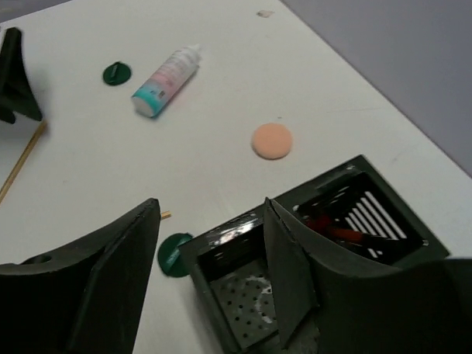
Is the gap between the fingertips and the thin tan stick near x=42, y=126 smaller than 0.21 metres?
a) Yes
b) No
b) No
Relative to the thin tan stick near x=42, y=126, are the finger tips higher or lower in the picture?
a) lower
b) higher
a) lower
